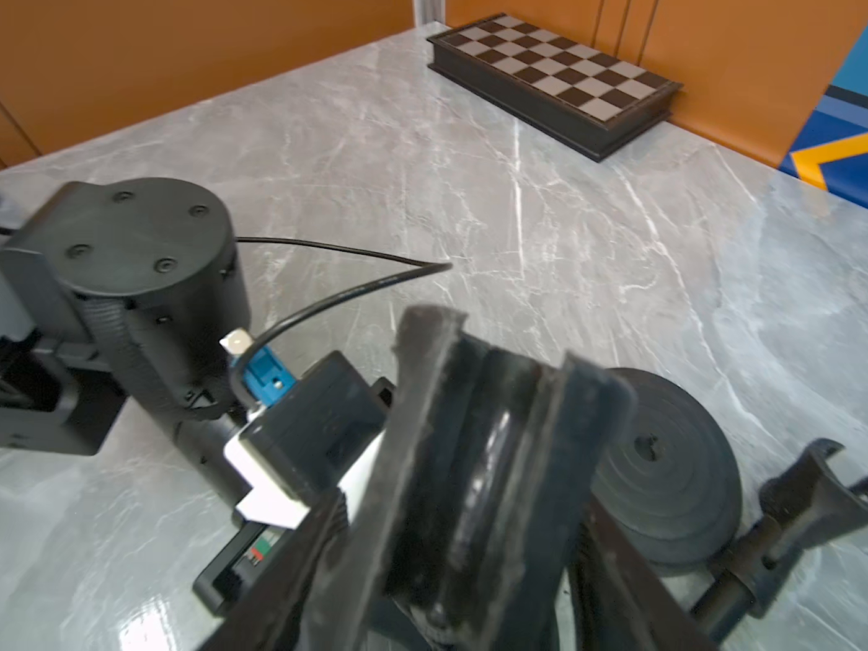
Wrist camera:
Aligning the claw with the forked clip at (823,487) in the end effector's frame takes 18.1 cm to the right and 9.6 cm down.
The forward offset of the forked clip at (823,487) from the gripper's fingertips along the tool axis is 8.0 cm.
